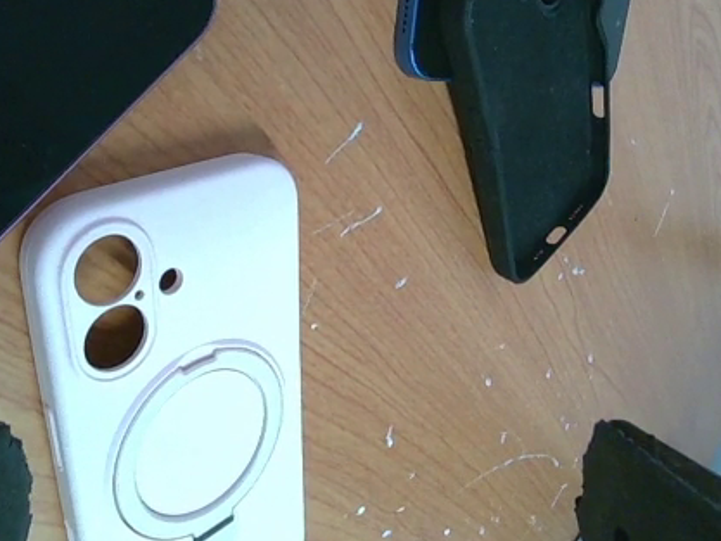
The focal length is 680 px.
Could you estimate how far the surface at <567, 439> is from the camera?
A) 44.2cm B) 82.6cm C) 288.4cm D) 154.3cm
A)

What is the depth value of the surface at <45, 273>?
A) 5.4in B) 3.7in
A)

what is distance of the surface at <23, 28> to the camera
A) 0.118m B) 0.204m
A)

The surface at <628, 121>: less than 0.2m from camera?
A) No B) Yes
A)

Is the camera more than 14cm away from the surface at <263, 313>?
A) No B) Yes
B)

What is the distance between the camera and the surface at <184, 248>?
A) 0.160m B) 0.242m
A)

